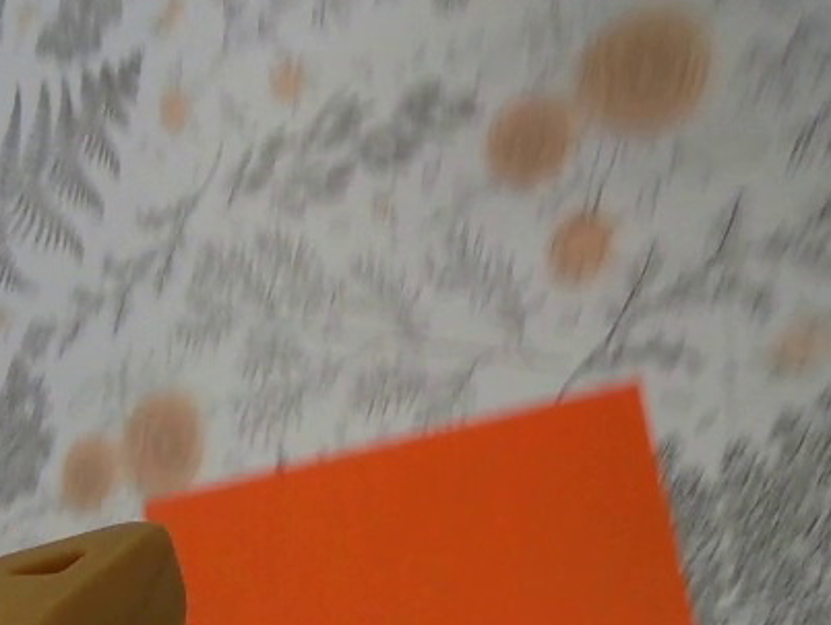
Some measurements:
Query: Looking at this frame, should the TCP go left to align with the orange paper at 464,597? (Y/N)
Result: Y
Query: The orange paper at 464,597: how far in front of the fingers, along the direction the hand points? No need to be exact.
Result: The orange paper at 464,597: 10 cm.
